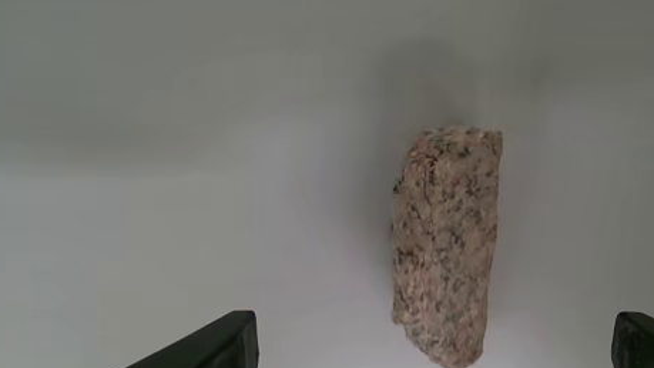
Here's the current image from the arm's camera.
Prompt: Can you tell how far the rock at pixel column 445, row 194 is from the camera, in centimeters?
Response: That's 12.8 cm.

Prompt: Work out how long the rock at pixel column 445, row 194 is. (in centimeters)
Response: 5.7 cm, roughly.

